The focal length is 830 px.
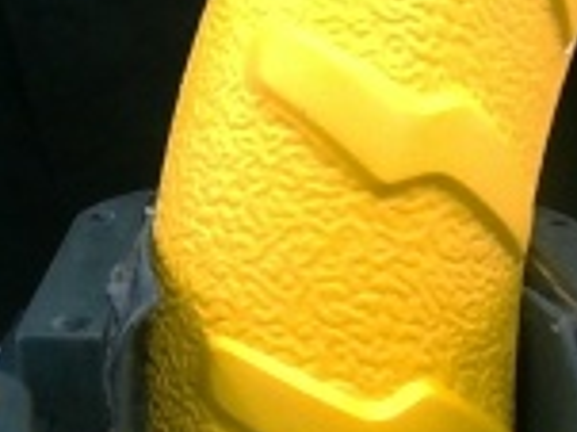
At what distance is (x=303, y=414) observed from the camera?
0.257ft

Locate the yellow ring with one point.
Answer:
[376, 326]

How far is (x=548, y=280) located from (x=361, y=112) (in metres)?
0.027

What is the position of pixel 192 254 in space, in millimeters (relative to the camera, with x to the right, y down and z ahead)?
(-10, 4, 82)

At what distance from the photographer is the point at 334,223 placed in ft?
0.256

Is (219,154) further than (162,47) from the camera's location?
No

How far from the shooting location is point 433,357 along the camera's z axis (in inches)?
3.13

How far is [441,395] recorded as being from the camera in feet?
0.261

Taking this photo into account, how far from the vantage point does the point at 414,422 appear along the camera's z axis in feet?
0.259

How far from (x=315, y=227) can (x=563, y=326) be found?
2.5cm

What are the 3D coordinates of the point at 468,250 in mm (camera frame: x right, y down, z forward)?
(17, 3, 80)

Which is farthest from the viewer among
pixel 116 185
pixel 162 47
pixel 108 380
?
pixel 116 185

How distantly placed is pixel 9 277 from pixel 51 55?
388 mm

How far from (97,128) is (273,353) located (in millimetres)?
1166

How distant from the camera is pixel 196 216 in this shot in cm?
8.2

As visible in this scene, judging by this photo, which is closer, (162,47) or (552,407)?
(552,407)

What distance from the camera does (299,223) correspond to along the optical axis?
7.8 cm

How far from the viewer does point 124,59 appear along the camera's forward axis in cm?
115.9
